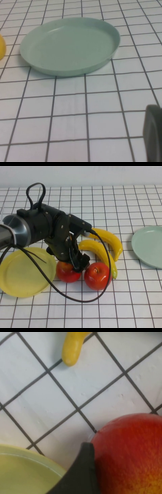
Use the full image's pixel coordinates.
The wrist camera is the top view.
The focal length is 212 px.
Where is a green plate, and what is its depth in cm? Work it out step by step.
Position in the image: (69, 45)
Endpoints: (20, 53), (120, 40)
Span in pixels = √((120 − 20)² + (53 − 40)²) = 101 px
Actual span ≈ 18.4 cm
Depth = focal length × actual span / span in pixels = 212 × 18.4 / 101 = 38.6 cm
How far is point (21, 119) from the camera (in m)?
0.286
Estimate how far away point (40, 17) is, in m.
0.553
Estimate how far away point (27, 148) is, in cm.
25.2
